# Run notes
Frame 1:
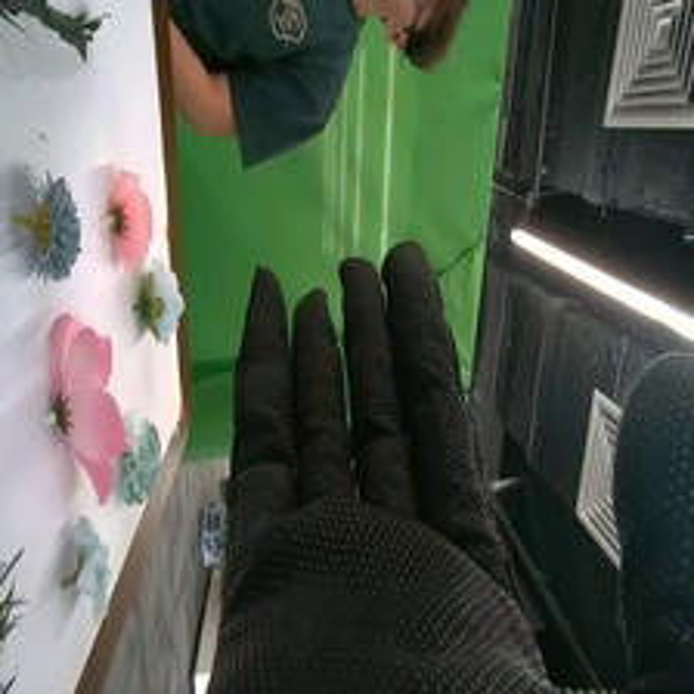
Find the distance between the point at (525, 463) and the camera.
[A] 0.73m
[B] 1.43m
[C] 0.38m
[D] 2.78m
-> D
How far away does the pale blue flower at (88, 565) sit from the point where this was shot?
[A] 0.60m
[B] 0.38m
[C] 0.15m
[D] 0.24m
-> D
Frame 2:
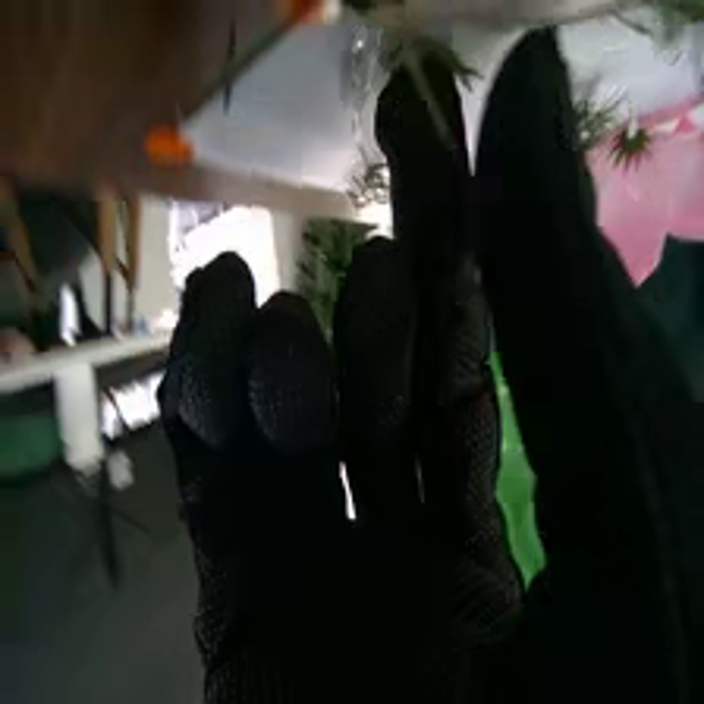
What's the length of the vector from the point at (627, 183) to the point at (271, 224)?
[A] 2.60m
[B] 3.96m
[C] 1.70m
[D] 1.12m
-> A
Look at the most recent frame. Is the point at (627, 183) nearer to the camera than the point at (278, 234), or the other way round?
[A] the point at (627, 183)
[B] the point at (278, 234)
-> A
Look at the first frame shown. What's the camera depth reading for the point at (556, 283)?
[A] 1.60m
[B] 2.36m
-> B
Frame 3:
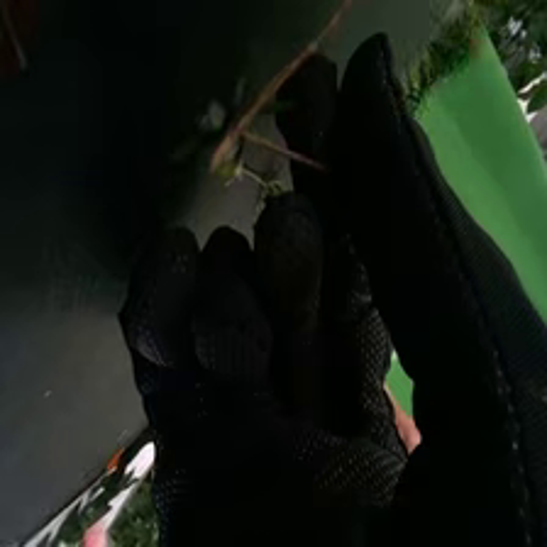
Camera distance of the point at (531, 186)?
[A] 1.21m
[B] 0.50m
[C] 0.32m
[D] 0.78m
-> A
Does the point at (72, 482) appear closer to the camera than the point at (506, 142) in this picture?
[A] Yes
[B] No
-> A
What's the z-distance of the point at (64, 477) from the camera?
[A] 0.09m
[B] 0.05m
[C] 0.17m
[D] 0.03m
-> C
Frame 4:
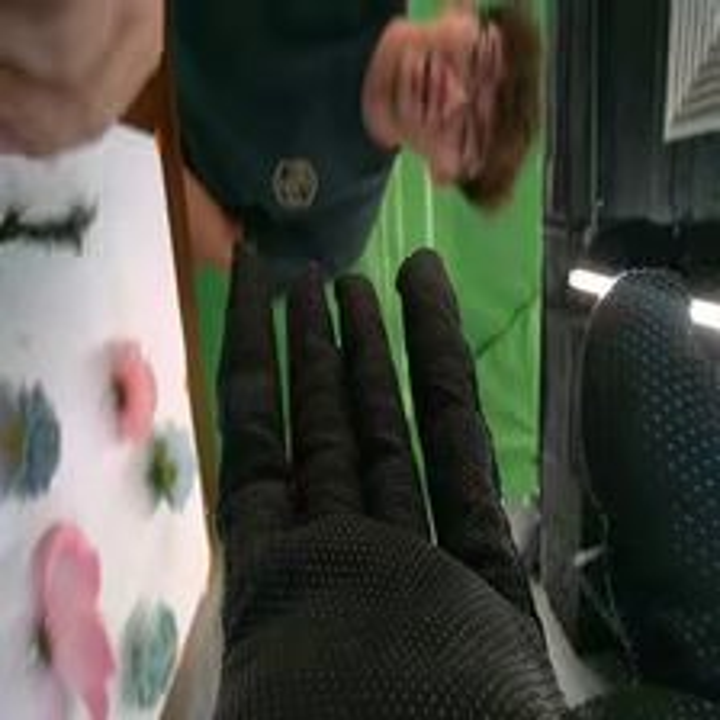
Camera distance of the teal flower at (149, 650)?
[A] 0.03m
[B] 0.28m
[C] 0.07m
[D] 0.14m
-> B
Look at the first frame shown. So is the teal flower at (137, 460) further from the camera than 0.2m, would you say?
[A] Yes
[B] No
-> A
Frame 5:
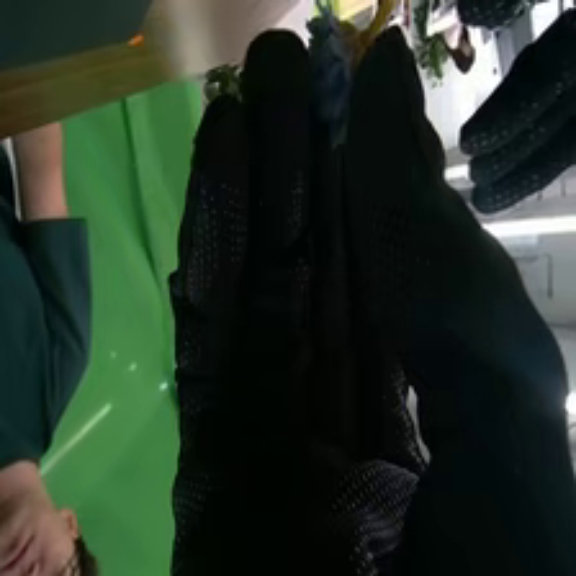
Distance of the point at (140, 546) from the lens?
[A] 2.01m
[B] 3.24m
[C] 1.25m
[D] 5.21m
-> C
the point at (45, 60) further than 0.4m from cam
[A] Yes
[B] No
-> B
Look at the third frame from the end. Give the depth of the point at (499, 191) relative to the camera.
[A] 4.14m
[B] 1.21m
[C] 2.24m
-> B
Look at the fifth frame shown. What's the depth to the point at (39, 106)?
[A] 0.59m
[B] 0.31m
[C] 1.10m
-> B
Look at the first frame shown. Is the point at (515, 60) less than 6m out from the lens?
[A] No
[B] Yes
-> B
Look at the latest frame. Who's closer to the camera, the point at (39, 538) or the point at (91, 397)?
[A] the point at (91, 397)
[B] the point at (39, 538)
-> B
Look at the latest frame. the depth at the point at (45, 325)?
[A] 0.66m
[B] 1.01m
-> A
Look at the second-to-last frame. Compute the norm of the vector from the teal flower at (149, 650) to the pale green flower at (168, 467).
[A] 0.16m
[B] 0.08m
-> B
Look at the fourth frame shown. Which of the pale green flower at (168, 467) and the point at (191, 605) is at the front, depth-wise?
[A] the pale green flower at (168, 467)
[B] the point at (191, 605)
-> A
